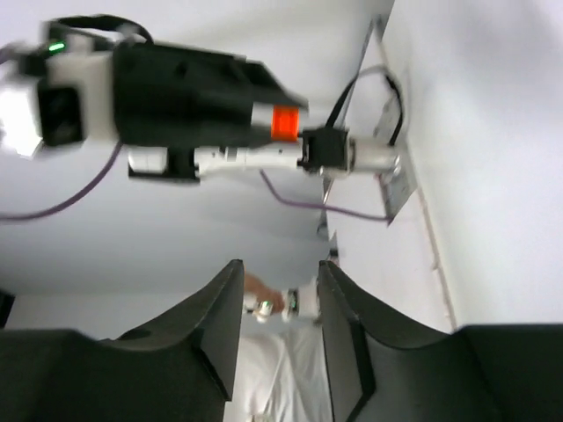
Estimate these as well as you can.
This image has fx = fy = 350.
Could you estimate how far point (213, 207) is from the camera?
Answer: around 138.7 cm
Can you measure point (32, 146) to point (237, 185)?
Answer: around 105.8 cm
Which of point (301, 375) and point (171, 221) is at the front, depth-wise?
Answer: point (301, 375)
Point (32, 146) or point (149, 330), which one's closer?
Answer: point (149, 330)
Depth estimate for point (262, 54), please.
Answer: around 82.1 cm
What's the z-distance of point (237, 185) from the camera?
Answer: around 125.9 cm
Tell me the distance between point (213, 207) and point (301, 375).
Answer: around 70.7 cm
